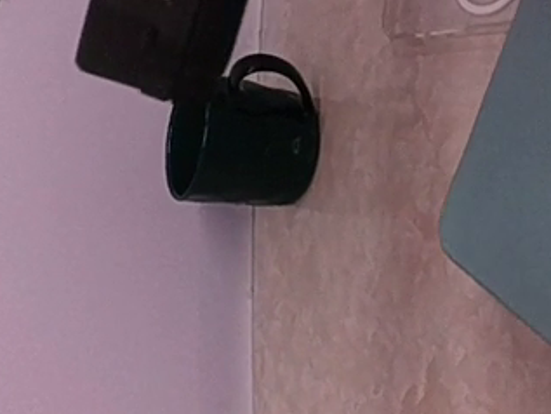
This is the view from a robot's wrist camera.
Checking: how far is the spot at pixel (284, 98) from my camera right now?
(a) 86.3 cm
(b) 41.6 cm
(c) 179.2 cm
(b) 41.6 cm

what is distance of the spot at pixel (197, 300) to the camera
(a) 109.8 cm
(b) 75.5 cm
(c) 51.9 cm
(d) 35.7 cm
(c) 51.9 cm

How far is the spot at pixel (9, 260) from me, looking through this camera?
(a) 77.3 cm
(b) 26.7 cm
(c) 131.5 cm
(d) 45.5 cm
(d) 45.5 cm

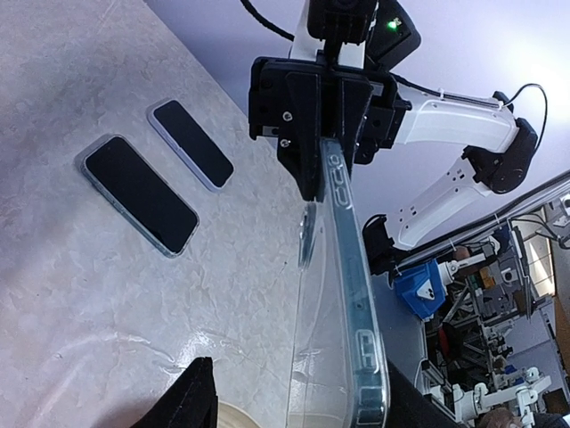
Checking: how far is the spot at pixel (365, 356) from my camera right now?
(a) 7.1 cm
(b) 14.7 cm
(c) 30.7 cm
(a) 7.1 cm

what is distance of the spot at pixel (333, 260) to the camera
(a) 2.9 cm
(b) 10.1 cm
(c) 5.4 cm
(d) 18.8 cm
(b) 10.1 cm

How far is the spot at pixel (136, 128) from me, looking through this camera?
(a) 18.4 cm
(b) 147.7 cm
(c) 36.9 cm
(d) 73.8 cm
(c) 36.9 cm

